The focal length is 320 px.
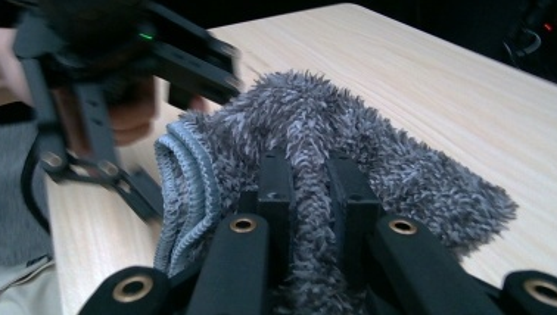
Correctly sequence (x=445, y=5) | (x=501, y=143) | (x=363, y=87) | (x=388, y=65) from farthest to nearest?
1. (x=445, y=5)
2. (x=388, y=65)
3. (x=363, y=87)
4. (x=501, y=143)

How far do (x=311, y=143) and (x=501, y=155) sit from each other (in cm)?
32.0

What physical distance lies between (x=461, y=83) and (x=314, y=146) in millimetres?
433

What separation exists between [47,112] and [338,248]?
141mm

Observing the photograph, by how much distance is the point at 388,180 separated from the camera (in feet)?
0.315

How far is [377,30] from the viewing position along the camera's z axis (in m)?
0.576

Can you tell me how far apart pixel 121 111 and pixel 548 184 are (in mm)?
364

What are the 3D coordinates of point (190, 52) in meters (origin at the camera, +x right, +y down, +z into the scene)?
(-0.054, -0.065, 0.196)

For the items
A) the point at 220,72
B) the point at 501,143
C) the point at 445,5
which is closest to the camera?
the point at 220,72

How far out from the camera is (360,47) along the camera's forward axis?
51.5 cm

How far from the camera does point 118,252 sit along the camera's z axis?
0.232 m

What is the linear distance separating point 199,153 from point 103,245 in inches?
7.62

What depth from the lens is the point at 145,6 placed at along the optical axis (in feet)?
0.553

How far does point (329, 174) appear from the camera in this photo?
0.086 meters

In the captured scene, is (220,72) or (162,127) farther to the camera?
(162,127)

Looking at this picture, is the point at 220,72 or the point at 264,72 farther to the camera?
the point at 264,72

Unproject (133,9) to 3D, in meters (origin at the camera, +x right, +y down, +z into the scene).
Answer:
(-0.075, -0.077, 0.162)

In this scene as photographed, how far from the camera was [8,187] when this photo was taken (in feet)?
3.871

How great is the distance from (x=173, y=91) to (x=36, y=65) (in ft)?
0.248

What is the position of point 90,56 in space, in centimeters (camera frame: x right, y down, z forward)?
(-9.4, -5.1, 15.7)

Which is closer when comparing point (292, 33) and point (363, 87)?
point (363, 87)

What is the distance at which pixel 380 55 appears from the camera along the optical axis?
495 mm

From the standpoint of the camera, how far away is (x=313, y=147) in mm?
91
